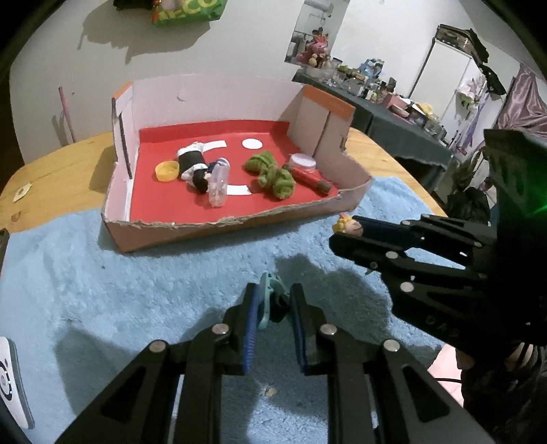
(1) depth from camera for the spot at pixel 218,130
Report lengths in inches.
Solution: 11.7in
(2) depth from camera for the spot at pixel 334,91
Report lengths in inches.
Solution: 31.7in
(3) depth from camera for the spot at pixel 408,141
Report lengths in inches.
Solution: 33.9in
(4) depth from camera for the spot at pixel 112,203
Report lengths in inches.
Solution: 5.6in
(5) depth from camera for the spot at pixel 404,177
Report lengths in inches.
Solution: 16.5in
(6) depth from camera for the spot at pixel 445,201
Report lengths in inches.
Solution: 73.4in
